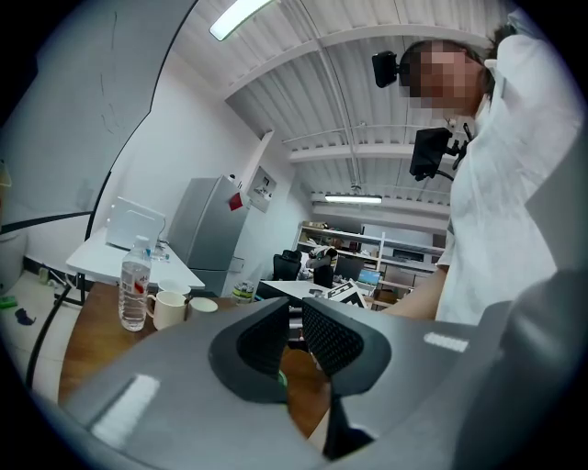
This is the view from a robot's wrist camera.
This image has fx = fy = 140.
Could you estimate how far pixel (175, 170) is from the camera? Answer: 118.2 cm.
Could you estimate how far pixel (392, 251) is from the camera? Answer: 316.8 cm.
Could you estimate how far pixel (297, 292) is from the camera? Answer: 54.0 cm.
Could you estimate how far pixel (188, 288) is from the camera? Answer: 38.0 cm.
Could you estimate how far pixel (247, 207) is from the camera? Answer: 151.5 cm.
